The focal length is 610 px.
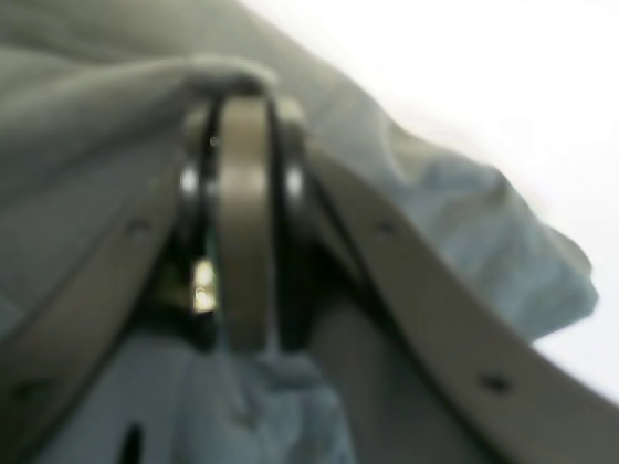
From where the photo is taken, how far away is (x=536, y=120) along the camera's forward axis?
0.256 metres

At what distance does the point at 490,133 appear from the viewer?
249 millimetres

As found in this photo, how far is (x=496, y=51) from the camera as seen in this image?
230mm

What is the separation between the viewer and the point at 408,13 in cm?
20.7

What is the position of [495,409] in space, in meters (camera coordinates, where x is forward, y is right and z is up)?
(0.059, 0.017, -0.016)

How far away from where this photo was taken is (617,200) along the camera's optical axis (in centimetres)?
30.1

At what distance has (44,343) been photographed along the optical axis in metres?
0.063

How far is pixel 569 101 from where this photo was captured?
0.259m

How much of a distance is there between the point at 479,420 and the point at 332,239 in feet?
0.114

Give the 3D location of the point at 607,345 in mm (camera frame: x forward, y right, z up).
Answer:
(355, 161, -61)

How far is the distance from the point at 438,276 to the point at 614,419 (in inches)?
0.94

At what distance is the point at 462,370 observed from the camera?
0.207 feet

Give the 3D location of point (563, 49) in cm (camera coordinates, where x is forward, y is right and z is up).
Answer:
(24.3, 9.9, 7.2)

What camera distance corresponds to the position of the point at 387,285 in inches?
2.93
